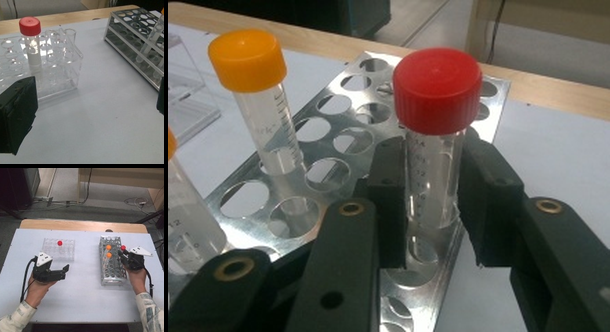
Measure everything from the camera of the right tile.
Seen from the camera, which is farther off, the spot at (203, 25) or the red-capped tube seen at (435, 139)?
the spot at (203, 25)
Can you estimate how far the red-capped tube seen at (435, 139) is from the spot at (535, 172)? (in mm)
190 millimetres
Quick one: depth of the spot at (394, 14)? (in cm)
224.0 centimetres
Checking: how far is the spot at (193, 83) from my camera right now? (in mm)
252 millimetres
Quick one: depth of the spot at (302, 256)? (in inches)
2.9 inches
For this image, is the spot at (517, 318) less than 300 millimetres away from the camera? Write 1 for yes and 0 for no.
1
